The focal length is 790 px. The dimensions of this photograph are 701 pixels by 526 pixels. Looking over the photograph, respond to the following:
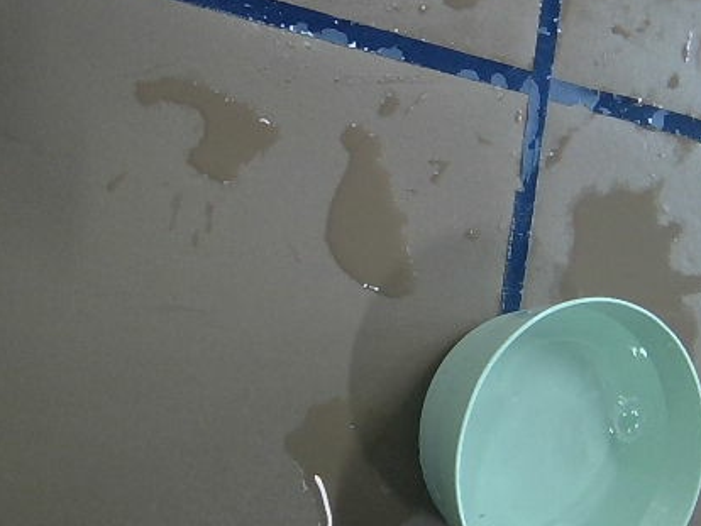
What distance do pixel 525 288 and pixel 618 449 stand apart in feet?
0.262

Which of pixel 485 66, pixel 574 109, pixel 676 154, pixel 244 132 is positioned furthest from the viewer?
pixel 676 154

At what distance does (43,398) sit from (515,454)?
189 mm

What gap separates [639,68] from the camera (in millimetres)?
366

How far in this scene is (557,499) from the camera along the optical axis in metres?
0.343

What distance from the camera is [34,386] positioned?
0.257 meters

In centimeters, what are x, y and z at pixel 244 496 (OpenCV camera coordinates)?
(-3.9, 8.6, 29.2)

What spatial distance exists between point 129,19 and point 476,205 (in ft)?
0.513

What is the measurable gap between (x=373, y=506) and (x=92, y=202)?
0.528 ft

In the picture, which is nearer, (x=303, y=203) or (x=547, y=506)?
(x=303, y=203)

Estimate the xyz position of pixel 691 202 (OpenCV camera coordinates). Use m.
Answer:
(0.160, -0.029, 0.383)

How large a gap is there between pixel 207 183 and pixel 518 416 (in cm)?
16.1

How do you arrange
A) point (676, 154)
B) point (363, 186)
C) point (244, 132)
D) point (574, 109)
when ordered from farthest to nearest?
point (676, 154) → point (574, 109) → point (363, 186) → point (244, 132)

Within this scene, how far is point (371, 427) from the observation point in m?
0.314

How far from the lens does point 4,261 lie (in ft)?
0.821

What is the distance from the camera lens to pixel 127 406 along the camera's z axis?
271 millimetres

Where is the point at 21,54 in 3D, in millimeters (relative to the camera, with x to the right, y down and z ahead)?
(-108, -68, 249)

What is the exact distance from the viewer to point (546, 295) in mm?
349

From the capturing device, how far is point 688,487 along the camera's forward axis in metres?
0.333

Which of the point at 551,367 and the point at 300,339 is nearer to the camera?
the point at 300,339

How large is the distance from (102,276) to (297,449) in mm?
99

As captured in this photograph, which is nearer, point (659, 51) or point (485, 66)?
point (485, 66)

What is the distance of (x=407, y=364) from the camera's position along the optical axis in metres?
0.320
